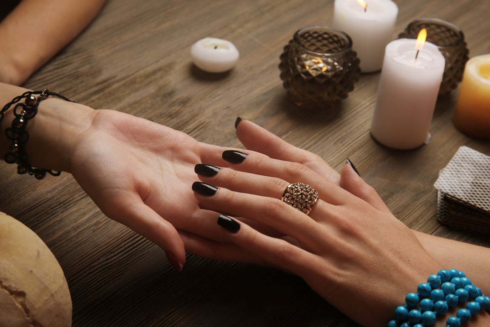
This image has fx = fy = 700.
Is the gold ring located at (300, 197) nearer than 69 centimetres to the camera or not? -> Yep
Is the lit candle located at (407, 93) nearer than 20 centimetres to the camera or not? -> Nope
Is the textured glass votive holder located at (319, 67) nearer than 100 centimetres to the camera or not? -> Yep
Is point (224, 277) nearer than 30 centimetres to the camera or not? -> Nope
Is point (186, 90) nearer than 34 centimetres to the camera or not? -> Nope
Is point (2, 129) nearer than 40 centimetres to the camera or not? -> Nope
